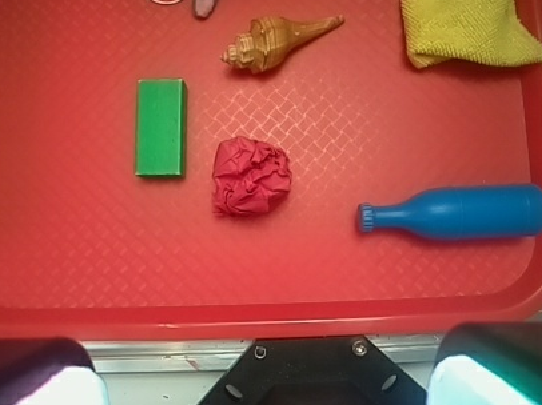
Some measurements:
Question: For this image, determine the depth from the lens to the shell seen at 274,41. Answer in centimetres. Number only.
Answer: 28.3

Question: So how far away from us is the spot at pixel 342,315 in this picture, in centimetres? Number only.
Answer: 27.4

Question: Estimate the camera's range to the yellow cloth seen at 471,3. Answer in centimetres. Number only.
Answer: 28.1

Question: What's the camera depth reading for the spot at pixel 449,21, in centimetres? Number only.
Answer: 28.2

